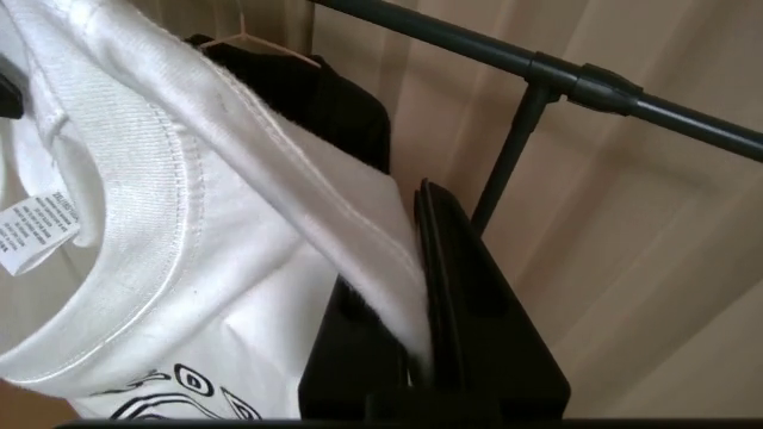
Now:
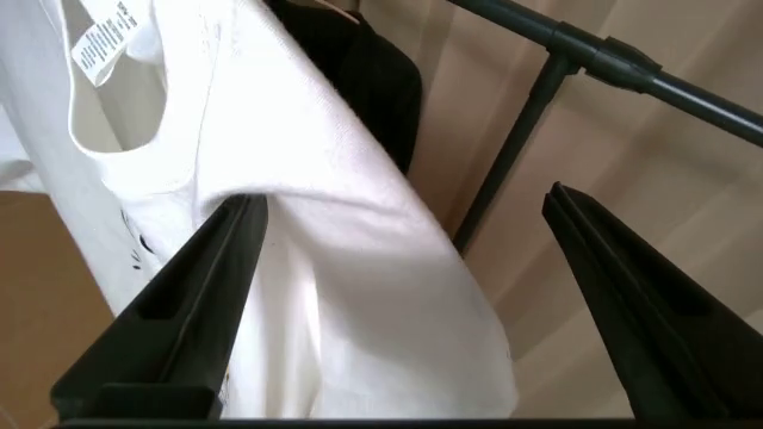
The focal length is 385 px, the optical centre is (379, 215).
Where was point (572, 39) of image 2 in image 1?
[551, 68]
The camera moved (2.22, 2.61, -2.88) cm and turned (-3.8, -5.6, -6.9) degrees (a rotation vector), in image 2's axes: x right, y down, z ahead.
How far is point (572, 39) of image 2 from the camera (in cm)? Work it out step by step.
Same point in image 1: (551, 68)
Lens distortion: small
Without the rotation = (551, 68) rotated by (3.8, 5.6, 6.9) degrees = (624, 55)
Shift in x = 624 - 572 = 52 px
Pixels from centre = 624 - 379 = 245 px
Depth = (focal length * move right - pixels from centre * move ahead) / shift = (385 * 2.22 - 245 * (-2.88)) / 52 = (854.7 - (-705.6)) / 52 = 1560.3 / 52 = 30.0 cm
